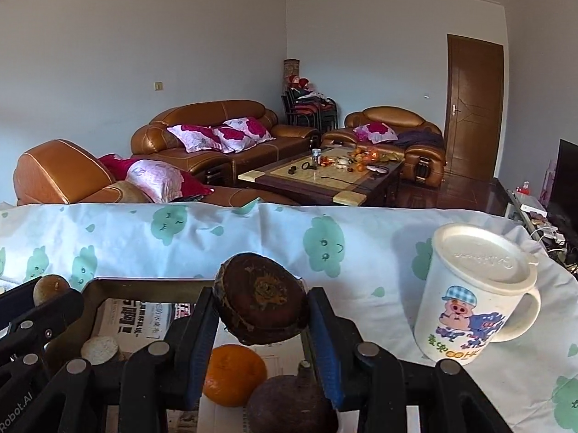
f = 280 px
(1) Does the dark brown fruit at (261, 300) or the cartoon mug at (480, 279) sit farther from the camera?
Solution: the cartoon mug
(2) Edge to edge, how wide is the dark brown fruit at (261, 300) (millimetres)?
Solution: 35 mm
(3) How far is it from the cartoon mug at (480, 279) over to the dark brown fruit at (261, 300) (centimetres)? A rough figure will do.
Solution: 15 cm
